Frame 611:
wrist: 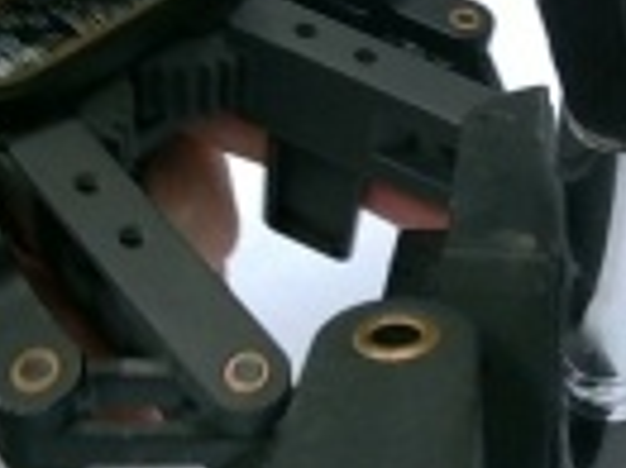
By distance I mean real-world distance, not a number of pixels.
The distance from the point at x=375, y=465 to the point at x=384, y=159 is 10 centimetres.
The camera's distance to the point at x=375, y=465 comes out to 6 centimetres.
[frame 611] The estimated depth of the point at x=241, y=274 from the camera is 31 centimetres.
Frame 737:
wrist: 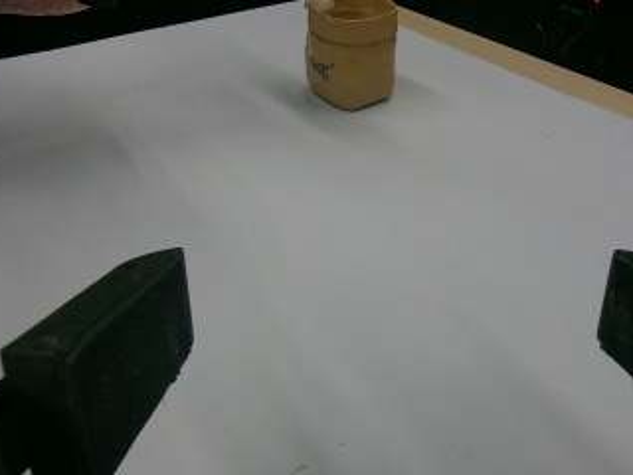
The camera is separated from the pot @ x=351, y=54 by 34 centimetres.
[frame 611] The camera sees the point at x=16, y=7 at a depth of 15 centimetres.
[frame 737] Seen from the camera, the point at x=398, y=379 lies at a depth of 19 centimetres.
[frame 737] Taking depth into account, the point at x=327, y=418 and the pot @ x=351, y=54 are 27 centimetres apart.
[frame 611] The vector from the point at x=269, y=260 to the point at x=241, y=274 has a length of 1 centimetre.
